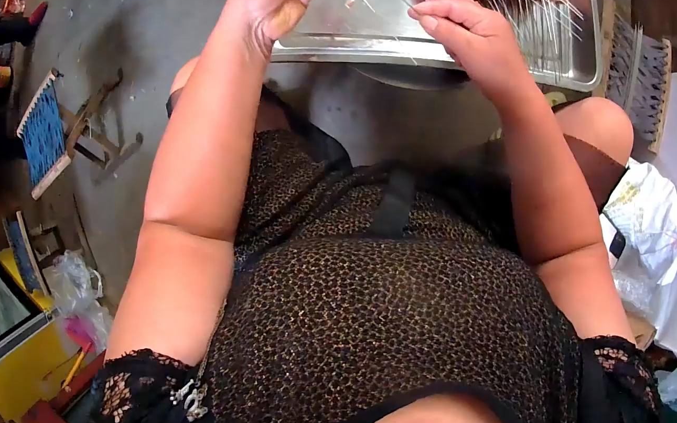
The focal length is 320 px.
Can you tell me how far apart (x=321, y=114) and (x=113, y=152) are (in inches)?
28.95

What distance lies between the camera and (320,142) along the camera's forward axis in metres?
0.517

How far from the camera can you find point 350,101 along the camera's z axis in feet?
2.547

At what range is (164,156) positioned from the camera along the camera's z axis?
0.845 ft

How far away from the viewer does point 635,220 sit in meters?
0.458

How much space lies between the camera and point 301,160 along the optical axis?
1.302 feet

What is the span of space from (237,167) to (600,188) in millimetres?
407

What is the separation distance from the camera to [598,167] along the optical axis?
0.286 m

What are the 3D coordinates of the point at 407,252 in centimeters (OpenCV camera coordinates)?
(5.1, 3.1, 23.4)

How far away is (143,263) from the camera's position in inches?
9.34

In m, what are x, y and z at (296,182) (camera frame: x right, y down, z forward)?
(-0.050, -0.033, 0.383)

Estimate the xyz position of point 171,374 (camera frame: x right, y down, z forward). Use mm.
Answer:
(-109, 108, 170)

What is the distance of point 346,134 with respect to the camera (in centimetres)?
79.4

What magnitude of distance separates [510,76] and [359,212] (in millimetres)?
215

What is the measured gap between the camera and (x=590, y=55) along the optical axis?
32.2 cm

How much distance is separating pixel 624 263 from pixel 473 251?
61.1 centimetres

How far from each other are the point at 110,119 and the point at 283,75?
24.19 inches
